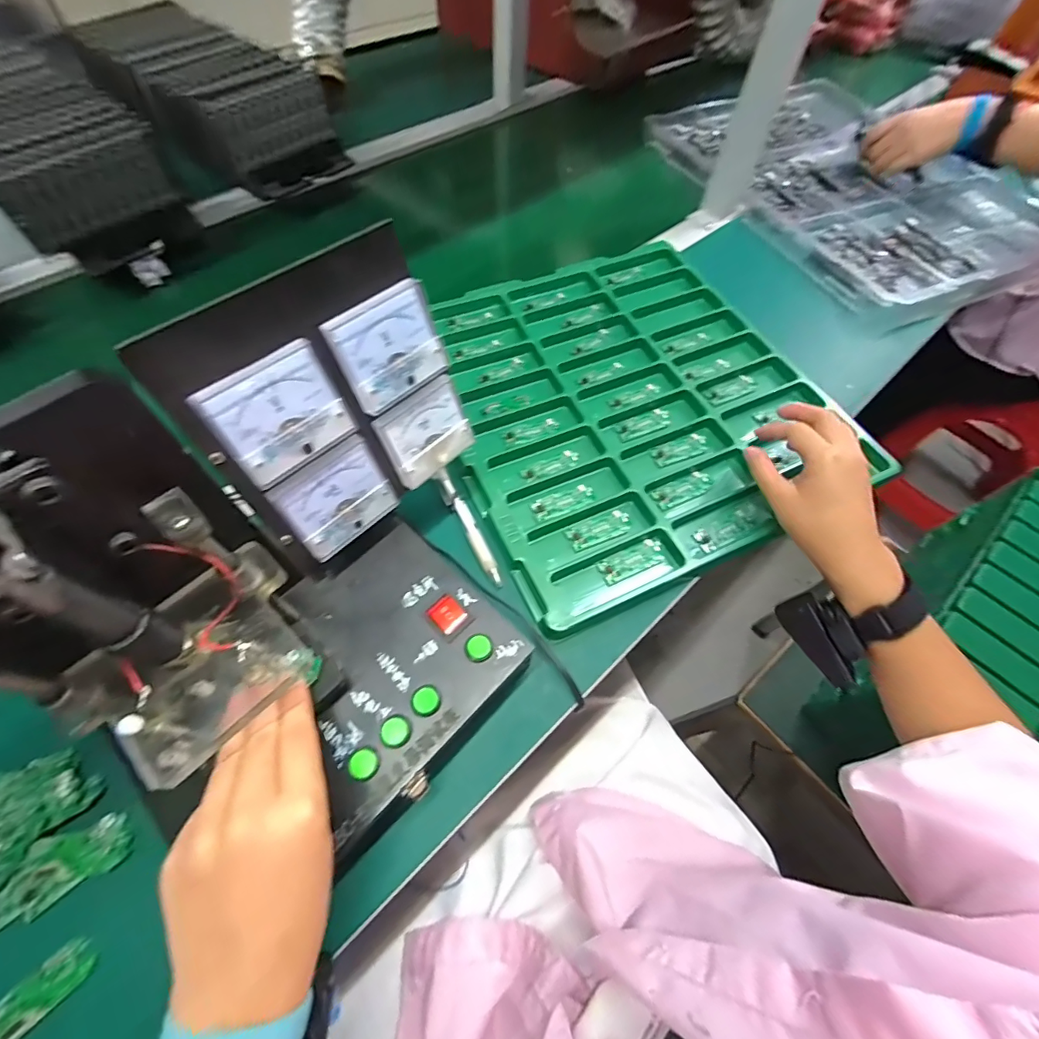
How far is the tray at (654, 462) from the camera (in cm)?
49.2
